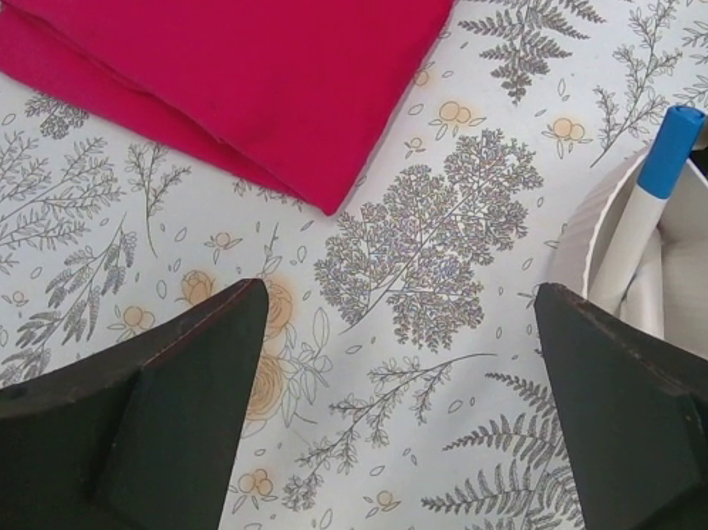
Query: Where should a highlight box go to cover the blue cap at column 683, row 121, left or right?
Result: right
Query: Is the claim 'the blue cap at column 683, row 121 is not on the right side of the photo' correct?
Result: no
